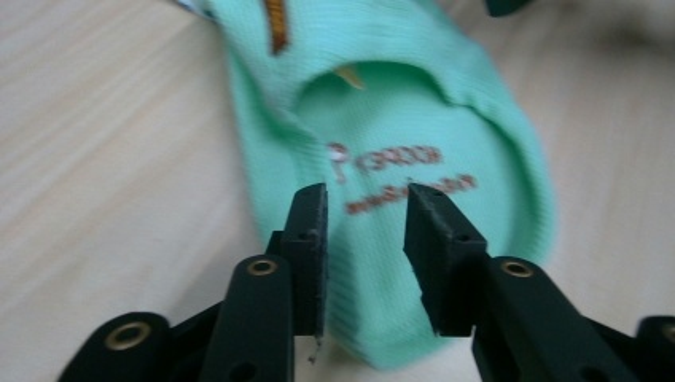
> Guess how far the shirt at <398, 150> is from the lens.
[A] 16.5 cm
[B] 10.3 cm
[C] 42.6 cm
[D] 26.5 cm
A
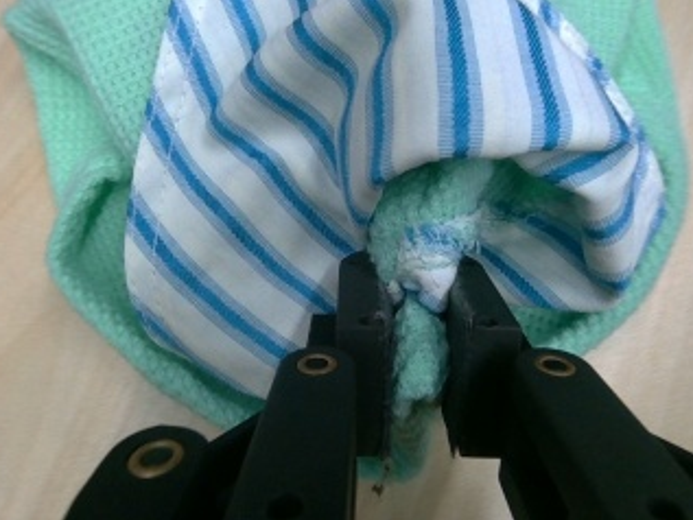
> Guess how far the green cloth at <77, 97> is from the lens.
[A] 7.0 cm
[B] 11.1 cm
[C] 17.4 cm
[D] 4.4 cm
B
